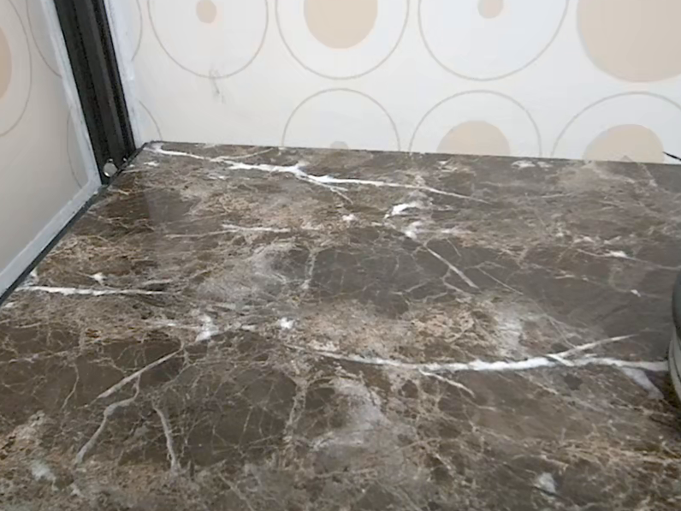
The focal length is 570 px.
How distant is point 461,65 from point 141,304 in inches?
11.85

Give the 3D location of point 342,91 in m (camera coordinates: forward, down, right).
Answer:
(0.483, -0.130, -0.002)

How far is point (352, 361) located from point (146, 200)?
21.2cm

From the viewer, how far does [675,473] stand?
24.5cm

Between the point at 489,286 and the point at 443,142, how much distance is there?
192 millimetres

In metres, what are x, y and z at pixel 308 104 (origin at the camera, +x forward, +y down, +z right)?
(0.492, -0.122, -0.031)

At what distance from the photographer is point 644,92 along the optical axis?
0.458m

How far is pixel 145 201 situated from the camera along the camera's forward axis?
1.334 feet

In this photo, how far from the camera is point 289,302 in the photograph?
1.055 feet

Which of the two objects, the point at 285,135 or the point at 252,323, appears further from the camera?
the point at 285,135

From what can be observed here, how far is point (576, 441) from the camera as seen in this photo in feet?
0.838

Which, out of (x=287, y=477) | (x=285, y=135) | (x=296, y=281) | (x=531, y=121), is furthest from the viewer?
(x=285, y=135)

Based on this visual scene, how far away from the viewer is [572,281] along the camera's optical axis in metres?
0.337

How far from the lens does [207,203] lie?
1.332 ft

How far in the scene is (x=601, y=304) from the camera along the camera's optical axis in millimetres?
322

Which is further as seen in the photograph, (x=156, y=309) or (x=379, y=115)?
(x=379, y=115)

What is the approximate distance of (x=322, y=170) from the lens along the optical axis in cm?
44.0

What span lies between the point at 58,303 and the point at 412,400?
0.674 ft

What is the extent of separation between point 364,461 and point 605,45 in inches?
13.79

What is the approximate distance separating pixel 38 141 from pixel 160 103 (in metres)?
0.114

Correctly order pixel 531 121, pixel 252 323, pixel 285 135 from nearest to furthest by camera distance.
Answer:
pixel 252 323 < pixel 531 121 < pixel 285 135

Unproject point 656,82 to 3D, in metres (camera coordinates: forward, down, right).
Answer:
(0.453, -0.120, 0.228)

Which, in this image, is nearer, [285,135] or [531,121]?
[531,121]
